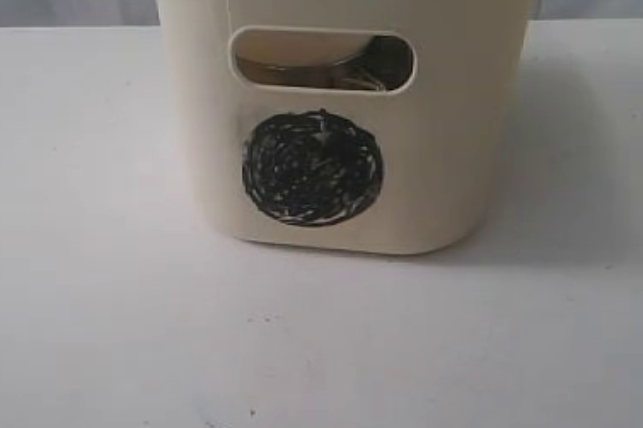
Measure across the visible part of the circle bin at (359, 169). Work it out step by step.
Actual span: about 15.3 cm
Opposite edges: (173, 92), (510, 92)
Apparent span = 510 - 173 = 337 px
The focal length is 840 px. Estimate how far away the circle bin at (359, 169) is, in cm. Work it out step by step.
Distance = focal length * actual span / apparent span = 840 * 15.3 / 337 = 38.1 cm
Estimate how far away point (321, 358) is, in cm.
36.5
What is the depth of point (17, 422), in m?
0.34
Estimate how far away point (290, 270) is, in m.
0.42
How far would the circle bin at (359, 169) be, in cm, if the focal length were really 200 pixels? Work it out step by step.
Distance = focal length * actual span / apparent span = 200 * 15.3 / 337 = 9.1 cm
